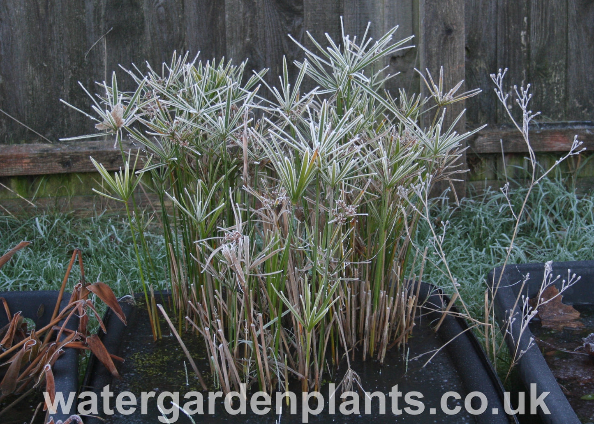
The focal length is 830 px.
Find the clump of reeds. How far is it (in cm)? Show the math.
Pixel: (288, 203)
Endpoints: (243, 63), (344, 384)
Size in pixels = sqrt((344 - 243)^2 + (384 - 63)^2) = 337 px
Physical size: about 57.7 cm
Distance = focal length * physical size / size in pixels = 830 * 57.7 / 337 = 142.1 cm
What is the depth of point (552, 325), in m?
1.68
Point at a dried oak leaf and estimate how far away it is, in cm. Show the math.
Pixel: (555, 310)
Endpoints: (534, 297), (580, 328)
Size in pixels = sqrt((580 - 534)^2 + (328 - 297)^2) = 55 px
Physical size: about 11.3 cm
Distance = focal length * physical size / size in pixels = 830 * 11.3 / 55 = 170.5 cm
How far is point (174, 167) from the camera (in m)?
1.50
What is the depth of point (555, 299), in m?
1.70
